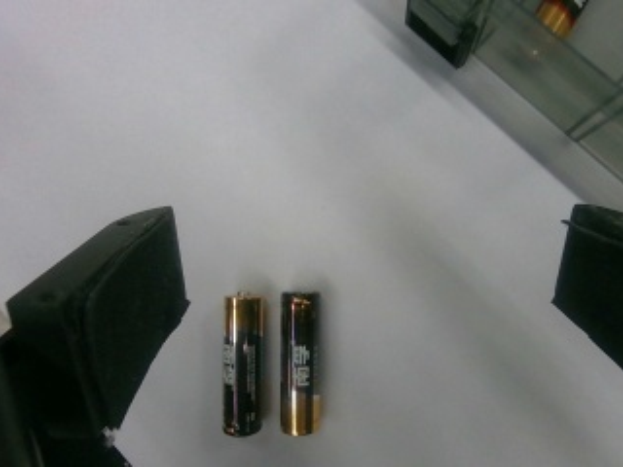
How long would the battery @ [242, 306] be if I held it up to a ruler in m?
0.049 m
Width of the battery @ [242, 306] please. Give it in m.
0.014 m
